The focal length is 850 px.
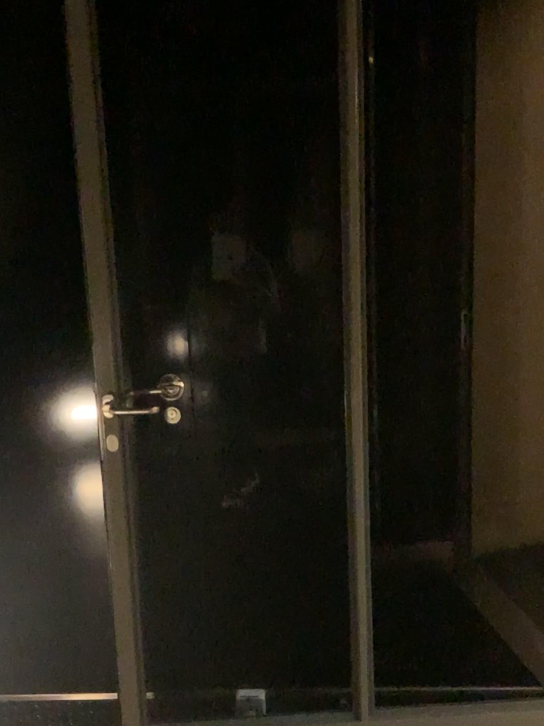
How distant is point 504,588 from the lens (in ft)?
8.29

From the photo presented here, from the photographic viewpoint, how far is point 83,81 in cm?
219

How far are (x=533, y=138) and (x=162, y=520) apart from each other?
1513 mm

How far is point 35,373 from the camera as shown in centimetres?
250

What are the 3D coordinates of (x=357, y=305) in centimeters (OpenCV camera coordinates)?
(23, -15, 225)

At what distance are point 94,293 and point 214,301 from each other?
0.35 m

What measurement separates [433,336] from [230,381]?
60cm

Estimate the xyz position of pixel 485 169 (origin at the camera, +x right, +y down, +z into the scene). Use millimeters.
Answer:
(585, -528, 2340)

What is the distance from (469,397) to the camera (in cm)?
244

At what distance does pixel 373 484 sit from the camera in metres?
2.46

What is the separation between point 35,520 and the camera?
258 cm

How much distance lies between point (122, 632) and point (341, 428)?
33.4 inches

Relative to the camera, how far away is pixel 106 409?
227 cm

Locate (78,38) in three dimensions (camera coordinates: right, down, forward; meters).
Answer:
(-0.49, -0.82, 2.18)

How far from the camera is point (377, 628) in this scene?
257 cm

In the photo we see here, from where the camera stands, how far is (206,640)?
104 inches
